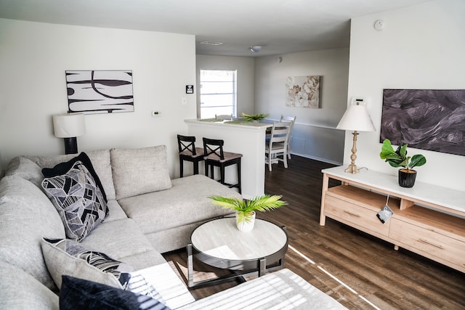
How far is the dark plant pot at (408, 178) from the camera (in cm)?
306.4
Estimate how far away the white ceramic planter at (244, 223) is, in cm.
258.4
